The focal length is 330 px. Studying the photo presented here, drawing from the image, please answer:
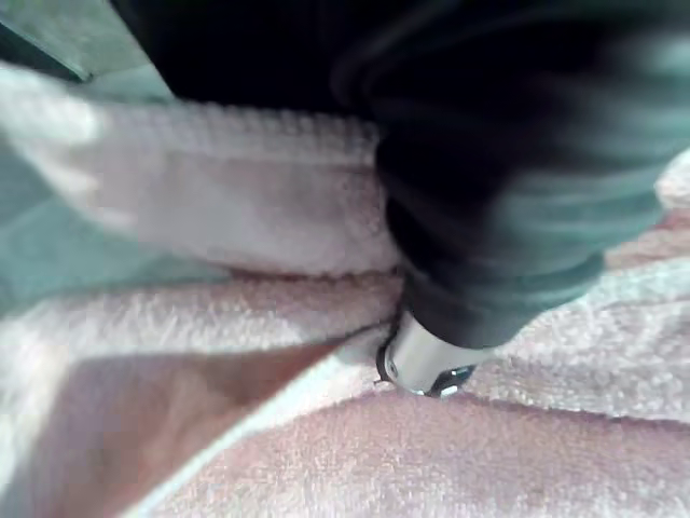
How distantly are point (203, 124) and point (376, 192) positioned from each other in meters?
0.065

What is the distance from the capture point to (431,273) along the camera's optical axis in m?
0.074

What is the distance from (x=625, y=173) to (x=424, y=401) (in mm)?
97

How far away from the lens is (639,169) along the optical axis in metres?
0.053

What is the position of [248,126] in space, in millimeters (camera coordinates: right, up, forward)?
(-35, 48, 110)

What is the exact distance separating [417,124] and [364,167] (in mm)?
44

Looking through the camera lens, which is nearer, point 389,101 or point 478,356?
point 389,101

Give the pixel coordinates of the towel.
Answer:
(325, 442)

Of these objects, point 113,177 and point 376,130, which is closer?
point 376,130

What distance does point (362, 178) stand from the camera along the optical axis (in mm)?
107

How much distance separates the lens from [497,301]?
7.4 cm

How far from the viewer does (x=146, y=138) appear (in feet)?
0.386

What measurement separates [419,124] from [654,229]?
9.4cm

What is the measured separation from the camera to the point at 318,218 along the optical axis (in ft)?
0.384

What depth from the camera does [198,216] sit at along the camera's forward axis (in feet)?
0.412

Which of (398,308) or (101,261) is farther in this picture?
(101,261)

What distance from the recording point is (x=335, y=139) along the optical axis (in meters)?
0.104

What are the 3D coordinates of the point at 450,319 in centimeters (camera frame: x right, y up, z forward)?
(2.5, -1.3, 8.5)
